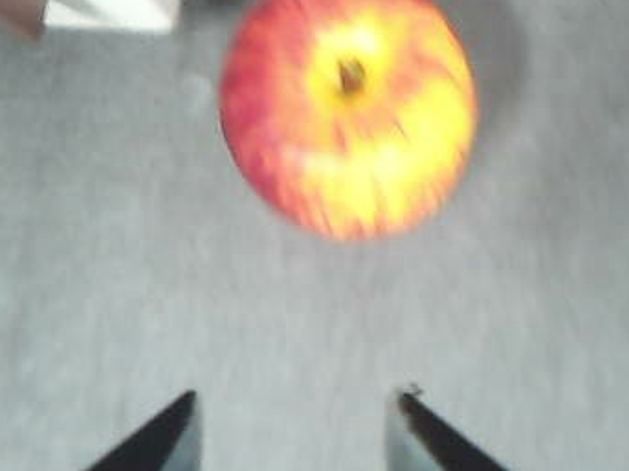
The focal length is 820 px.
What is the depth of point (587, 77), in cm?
26.9
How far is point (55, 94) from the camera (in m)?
0.311
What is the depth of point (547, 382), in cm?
26.1
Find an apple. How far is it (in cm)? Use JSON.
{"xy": [349, 107], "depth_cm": 22.4}
